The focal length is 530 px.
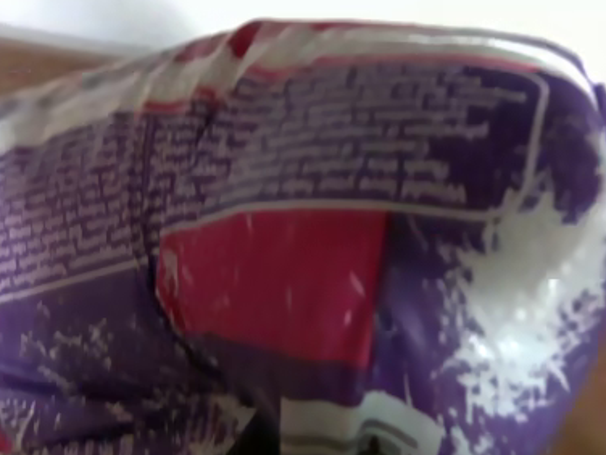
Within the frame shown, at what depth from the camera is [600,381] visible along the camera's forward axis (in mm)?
568

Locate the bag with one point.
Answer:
(307, 225)

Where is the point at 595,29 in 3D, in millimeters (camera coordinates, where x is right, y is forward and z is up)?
(307, 516, 207)

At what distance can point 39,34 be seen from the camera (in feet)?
1.635

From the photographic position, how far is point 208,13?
480 mm

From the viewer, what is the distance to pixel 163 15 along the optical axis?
0.480 metres

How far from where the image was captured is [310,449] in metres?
0.062

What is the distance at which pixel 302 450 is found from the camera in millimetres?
62

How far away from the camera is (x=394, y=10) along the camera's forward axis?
484 mm

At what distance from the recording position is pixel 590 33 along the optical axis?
20.51 inches

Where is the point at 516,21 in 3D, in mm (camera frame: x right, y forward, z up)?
(215, 502, 207)
